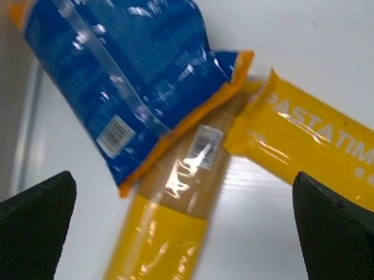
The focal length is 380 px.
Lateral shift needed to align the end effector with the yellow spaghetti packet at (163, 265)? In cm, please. 2.5 to the left
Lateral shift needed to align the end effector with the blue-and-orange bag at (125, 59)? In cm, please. 5.9 to the left
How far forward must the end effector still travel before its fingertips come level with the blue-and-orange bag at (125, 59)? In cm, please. 18.6
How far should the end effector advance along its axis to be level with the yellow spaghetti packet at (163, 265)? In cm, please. 4.5
